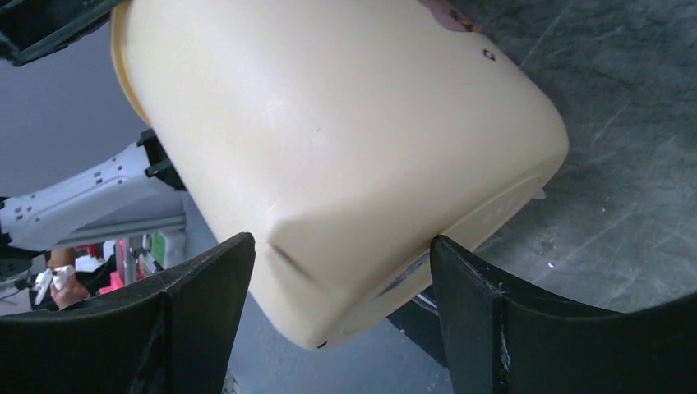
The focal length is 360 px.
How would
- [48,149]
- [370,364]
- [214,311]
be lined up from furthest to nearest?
1. [48,149]
2. [370,364]
3. [214,311]

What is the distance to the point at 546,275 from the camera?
27.5 cm

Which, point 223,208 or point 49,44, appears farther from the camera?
point 49,44

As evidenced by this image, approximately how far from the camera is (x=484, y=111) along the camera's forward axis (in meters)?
0.146

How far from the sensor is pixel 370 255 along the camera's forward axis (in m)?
0.142

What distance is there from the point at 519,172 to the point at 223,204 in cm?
13.8

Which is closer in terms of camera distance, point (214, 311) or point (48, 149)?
point (214, 311)

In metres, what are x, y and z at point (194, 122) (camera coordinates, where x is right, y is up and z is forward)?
(-0.087, 0.039, 0.192)

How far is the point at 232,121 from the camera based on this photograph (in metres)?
0.173

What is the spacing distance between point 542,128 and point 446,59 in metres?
0.050

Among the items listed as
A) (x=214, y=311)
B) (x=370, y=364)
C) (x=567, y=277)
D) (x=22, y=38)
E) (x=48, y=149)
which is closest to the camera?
(x=214, y=311)

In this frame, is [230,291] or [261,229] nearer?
[230,291]

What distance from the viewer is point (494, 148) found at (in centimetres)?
14.2

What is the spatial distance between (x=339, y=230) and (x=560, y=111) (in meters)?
0.207

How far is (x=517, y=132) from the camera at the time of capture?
0.479 feet

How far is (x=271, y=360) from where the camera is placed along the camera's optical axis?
601 mm

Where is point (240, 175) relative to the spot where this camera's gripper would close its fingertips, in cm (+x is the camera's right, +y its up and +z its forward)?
(-4.9, 2.8, 2.1)

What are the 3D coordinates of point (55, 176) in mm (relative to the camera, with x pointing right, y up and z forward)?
(-532, 34, 626)

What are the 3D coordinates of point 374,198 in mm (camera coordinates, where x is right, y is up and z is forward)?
(8, -1, 138)

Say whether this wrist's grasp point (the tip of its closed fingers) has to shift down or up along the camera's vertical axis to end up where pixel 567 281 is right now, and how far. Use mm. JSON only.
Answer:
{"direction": "down", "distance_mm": 46}

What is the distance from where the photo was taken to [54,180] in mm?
627

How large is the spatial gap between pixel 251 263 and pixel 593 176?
236 mm

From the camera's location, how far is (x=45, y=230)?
0.450 meters

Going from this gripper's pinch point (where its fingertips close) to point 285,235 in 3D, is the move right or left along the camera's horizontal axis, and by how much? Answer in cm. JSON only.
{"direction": "left", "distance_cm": 2.3}

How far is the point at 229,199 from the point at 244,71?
6.2cm

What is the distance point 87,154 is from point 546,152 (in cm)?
75.9

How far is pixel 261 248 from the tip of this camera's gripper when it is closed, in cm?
3.7
